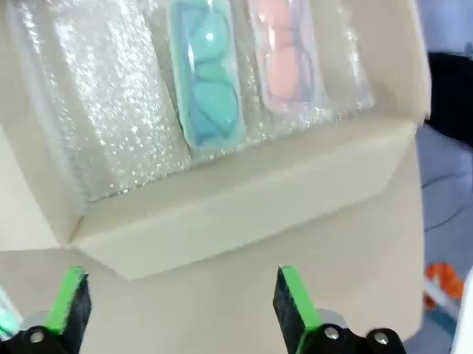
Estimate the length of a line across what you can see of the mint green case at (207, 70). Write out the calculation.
Physical span ≈ 5.8 cm
Opposite edges: (175, 74), (235, 67)
Apparent span = sqrt((235 - 175)^2 + (74 - 67)^2) = 60 px
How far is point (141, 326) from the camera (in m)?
0.421
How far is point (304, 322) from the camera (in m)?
0.099
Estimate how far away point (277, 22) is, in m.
0.292
